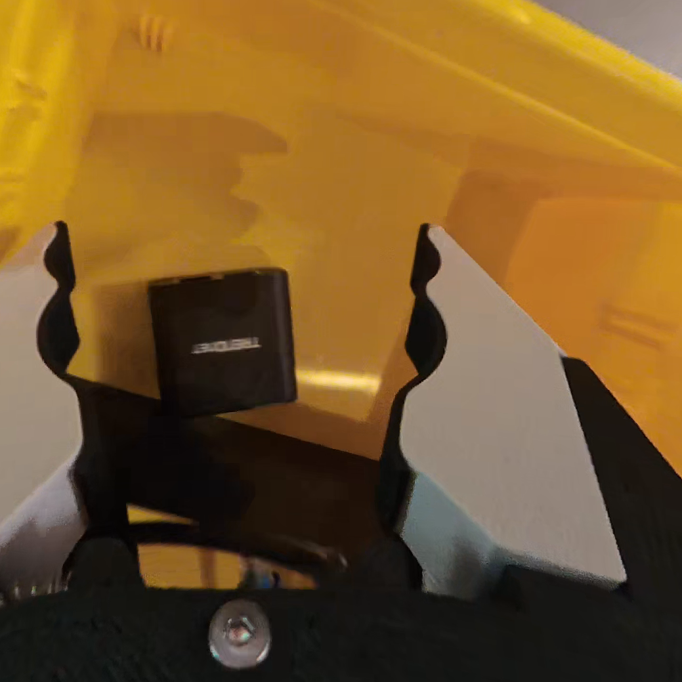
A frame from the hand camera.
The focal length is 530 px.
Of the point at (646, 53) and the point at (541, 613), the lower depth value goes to the point at (541, 613).
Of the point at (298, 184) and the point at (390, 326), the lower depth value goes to the point at (298, 184).
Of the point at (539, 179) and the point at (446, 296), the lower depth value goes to the point at (446, 296).
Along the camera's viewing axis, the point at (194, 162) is 0.190 meters out.
